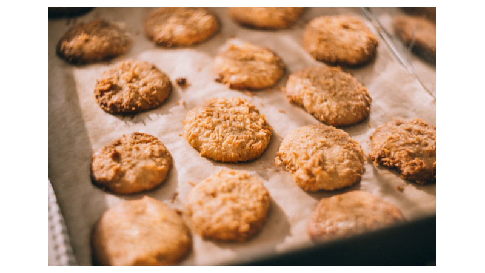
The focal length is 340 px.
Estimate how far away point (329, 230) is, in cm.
22.6
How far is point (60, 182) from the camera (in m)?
0.26
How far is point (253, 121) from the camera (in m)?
0.28
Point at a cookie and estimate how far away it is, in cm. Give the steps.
Location: (140, 235)
Opposite edges: (92, 237), (189, 232)
Size in the image = sqrt((189 - 92)^2 + (237 - 232)^2) = 97 px
Physical size ≈ 6.3 cm
Depth = focal length * physical size / size in the image = 340 * 6.3 / 97 = 22.1 cm
